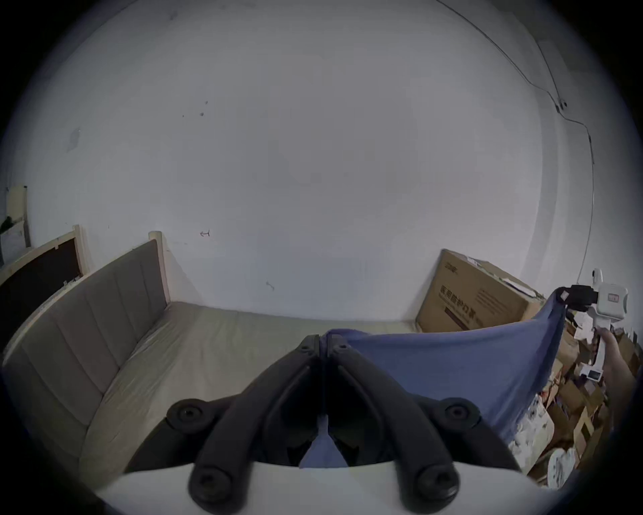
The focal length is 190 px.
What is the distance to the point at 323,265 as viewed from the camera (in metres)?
0.898

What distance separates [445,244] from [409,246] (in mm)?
267

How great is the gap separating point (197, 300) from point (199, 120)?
2.919ft

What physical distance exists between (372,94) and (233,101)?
612mm

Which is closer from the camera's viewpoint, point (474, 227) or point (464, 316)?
point (464, 316)

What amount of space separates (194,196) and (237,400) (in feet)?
2.927

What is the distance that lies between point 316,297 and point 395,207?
1.942 ft

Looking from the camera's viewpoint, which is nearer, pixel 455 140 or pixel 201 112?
pixel 201 112

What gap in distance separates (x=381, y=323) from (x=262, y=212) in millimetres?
873

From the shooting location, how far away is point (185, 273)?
80.8 cm

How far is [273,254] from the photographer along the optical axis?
843mm

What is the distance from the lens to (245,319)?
0.861 metres

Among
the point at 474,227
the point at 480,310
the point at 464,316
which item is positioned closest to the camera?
the point at 480,310

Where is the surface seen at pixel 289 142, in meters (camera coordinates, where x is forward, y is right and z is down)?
(0.680, -0.133, -0.473)

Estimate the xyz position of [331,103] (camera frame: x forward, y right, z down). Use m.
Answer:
(0.633, 0.041, -0.658)

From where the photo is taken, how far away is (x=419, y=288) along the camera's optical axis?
3.427ft

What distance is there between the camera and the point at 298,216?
0.800m

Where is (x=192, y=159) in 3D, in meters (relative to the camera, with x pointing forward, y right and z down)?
(0.631, -0.564, -0.430)

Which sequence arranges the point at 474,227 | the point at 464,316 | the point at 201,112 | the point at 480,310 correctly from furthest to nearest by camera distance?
the point at 474,227 → the point at 464,316 → the point at 480,310 → the point at 201,112

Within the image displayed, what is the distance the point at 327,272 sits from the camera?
2.996 ft

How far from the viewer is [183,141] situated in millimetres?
589

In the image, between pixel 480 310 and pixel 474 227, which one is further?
pixel 474 227

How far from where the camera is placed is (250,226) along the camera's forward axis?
784 mm
